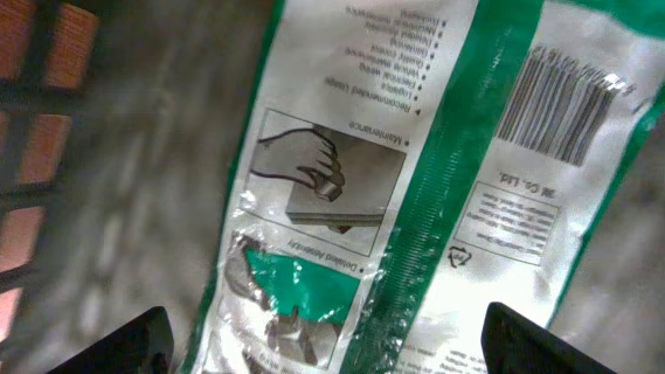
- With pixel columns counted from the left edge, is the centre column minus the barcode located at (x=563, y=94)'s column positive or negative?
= negative
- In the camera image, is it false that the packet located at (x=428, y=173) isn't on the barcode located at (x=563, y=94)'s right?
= no
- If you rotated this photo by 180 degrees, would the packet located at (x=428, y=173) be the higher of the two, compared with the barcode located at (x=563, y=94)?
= yes
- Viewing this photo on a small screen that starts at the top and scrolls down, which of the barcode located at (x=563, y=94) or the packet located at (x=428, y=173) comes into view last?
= the packet
